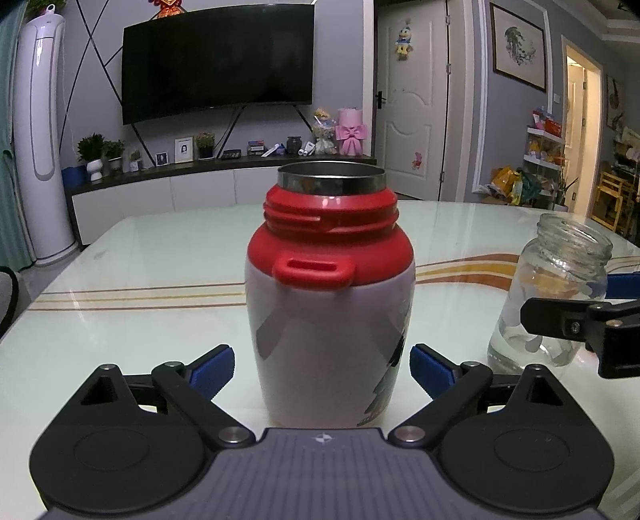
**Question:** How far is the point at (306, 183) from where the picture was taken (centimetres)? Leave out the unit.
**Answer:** 8.8

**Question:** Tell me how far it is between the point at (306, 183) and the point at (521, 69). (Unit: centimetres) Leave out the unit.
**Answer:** 260.0

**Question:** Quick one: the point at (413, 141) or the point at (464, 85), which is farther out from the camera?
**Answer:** point at (413, 141)

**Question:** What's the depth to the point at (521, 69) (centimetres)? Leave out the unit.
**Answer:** 149.2

